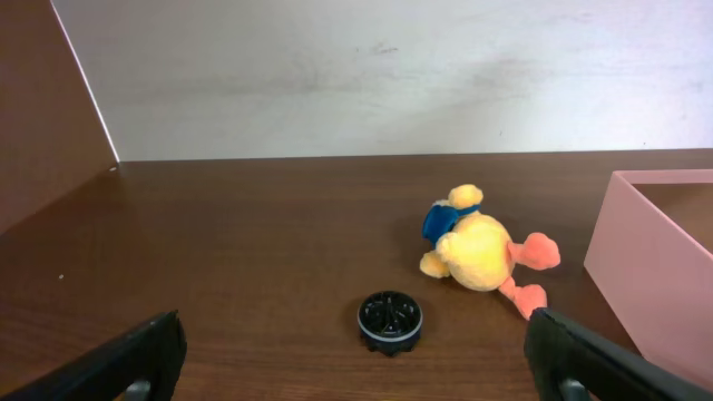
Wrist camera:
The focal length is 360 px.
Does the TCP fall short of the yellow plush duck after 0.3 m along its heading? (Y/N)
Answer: N
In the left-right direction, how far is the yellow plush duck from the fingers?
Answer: right: 0.100 m
